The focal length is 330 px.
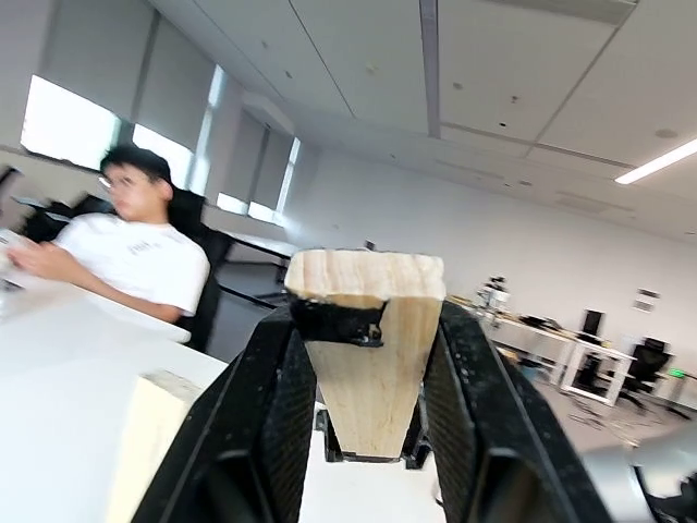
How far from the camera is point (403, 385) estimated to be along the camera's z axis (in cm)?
9.3

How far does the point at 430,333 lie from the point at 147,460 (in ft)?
0.671

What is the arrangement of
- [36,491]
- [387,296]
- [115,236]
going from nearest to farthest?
[387,296]
[36,491]
[115,236]

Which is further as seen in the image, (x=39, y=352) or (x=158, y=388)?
(x=39, y=352)

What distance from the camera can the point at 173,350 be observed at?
0.737 metres

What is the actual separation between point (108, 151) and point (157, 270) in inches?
15.37

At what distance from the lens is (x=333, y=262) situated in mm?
73

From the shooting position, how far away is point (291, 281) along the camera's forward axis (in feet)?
0.236

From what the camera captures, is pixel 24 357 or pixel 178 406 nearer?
pixel 178 406

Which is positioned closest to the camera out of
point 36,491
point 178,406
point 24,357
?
point 178,406

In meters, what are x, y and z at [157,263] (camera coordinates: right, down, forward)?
(-0.645, -0.063, 1.055)

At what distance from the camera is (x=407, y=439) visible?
4.84 inches

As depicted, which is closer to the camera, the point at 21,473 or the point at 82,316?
the point at 21,473

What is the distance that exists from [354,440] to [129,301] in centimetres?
106.6

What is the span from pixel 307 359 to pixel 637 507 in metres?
0.313

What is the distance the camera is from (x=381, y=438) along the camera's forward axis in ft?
0.383

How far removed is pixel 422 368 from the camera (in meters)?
0.083

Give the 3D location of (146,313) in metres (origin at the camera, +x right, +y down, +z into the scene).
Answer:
(-0.621, 0.088, 0.965)

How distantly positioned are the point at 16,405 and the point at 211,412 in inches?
23.58

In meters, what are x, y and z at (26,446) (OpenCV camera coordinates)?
(-0.397, 0.194, 0.386)

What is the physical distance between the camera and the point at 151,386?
19.5 cm

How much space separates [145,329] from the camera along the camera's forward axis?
2.607 ft
